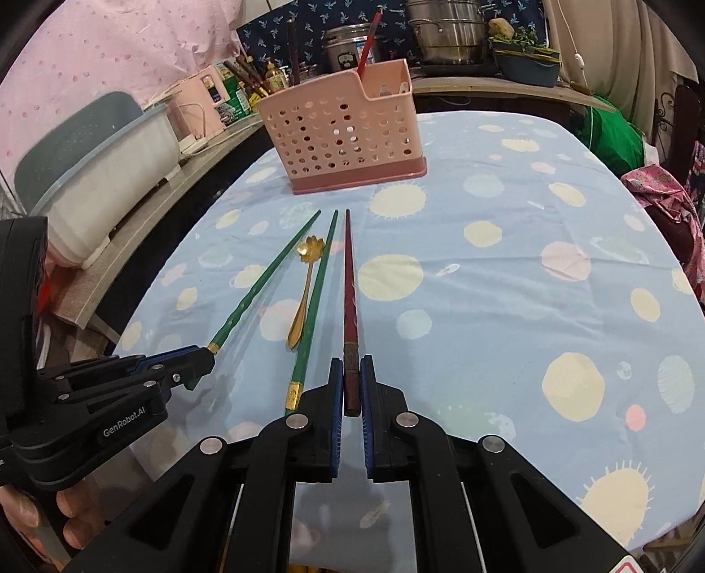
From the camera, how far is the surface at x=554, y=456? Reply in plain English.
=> The distance from the camera to the surface at x=554, y=456 comes out to 101 mm.
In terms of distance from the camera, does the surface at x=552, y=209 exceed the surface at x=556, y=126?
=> no
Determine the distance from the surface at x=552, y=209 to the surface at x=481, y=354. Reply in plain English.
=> From the surface at x=552, y=209 to the surface at x=481, y=354 it is 180 mm.
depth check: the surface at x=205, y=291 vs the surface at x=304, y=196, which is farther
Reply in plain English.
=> Between the surface at x=205, y=291 and the surface at x=304, y=196, the one lying at greater depth is the surface at x=304, y=196.
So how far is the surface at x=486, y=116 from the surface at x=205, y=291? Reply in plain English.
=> The surface at x=205, y=291 lies at a distance from the surface at x=486, y=116 of about 573 mm.
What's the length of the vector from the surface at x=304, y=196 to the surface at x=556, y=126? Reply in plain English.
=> The surface at x=304, y=196 and the surface at x=556, y=126 sit about 507 mm from each other.
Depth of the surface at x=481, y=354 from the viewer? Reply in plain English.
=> The surface at x=481, y=354 appears at a camera distance of 158 mm.
